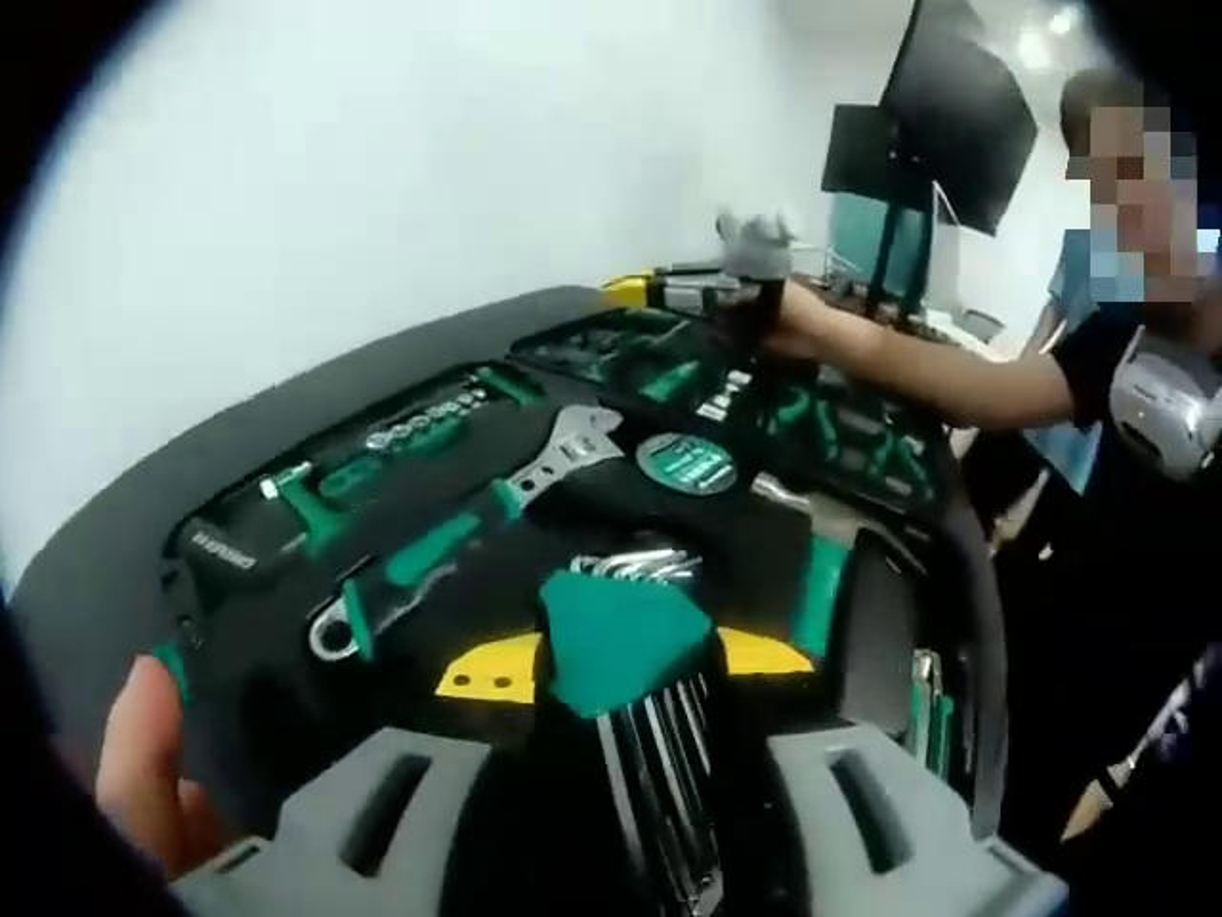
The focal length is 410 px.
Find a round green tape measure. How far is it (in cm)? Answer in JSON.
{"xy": [694, 467], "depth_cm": 20.7}
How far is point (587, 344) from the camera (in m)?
0.36
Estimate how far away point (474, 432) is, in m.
0.22
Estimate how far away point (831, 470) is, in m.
0.23
